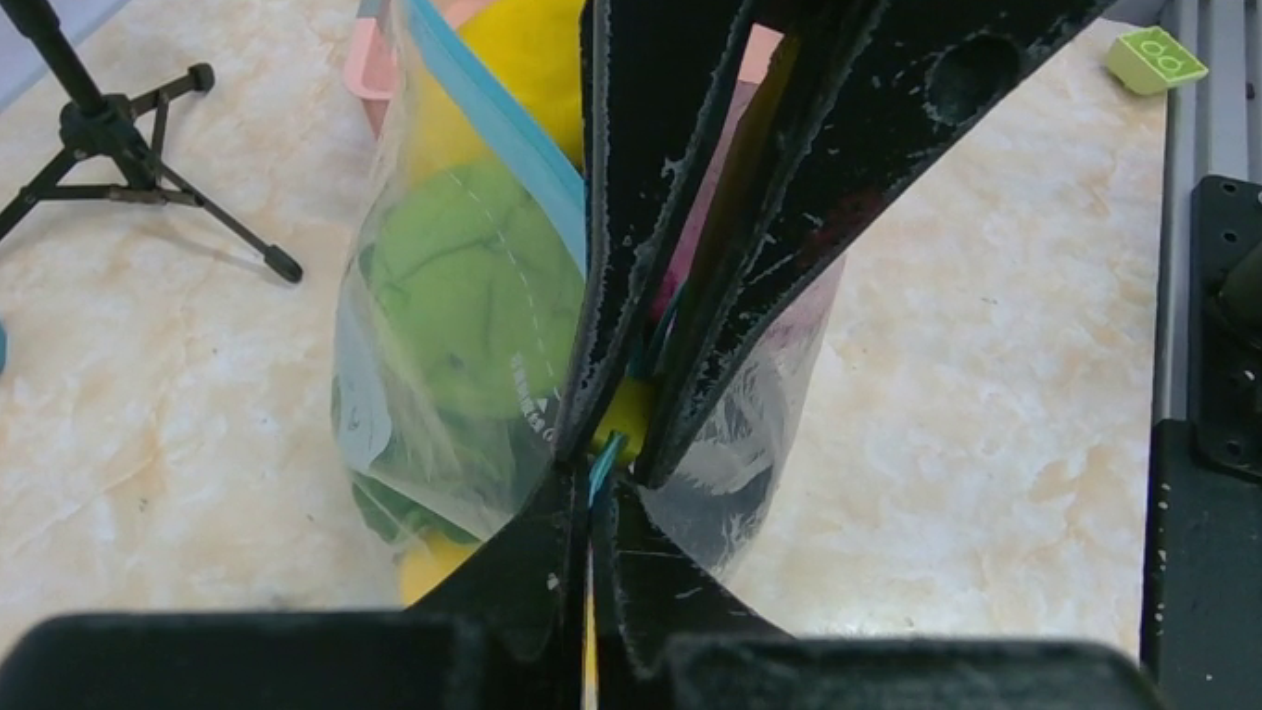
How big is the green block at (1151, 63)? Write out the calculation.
Physical size ≈ 4.8 cm
Edge pixels: (1121, 36), (1176, 86)
Size in the image = √((1176 − 1121)² + (86 − 36)²) = 74 px
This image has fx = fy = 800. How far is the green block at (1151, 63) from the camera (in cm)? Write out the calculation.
Depth = focal length × physical size ÷ size in the image = 800 × 4.8 ÷ 74 = 51.9 cm
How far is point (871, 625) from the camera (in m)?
0.34
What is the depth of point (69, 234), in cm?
46.3
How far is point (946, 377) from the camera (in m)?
0.41
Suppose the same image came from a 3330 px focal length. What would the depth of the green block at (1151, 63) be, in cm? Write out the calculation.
Depth = focal length × physical size ÷ size in the image = 3330 × 4.8 ÷ 74 = 216.0 cm
